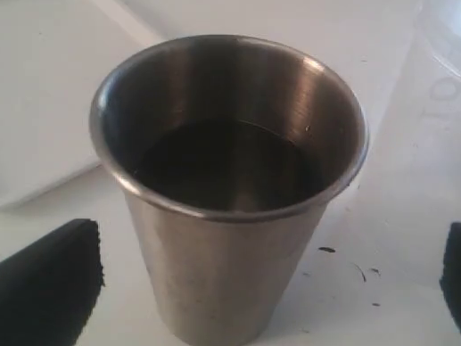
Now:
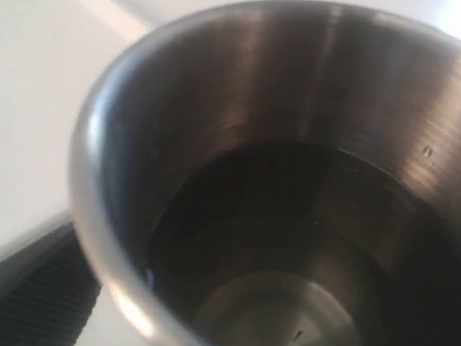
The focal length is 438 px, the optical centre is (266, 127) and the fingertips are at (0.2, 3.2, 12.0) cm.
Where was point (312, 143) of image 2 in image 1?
[230, 119]
